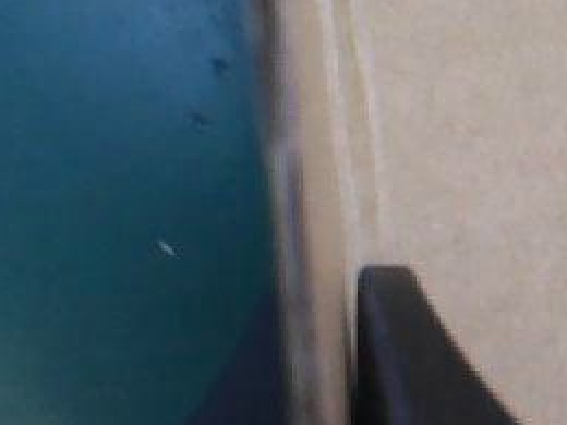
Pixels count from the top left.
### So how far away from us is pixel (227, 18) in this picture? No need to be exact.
Depth: 263 mm.

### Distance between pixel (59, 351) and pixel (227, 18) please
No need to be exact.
approx 89 mm

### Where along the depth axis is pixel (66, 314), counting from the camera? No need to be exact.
The depth is 266 mm.

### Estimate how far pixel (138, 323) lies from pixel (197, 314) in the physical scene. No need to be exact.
About 14 mm apart.

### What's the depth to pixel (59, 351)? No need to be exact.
Maybe 267 mm.

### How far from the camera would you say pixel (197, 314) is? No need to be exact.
I'd say 267 mm.

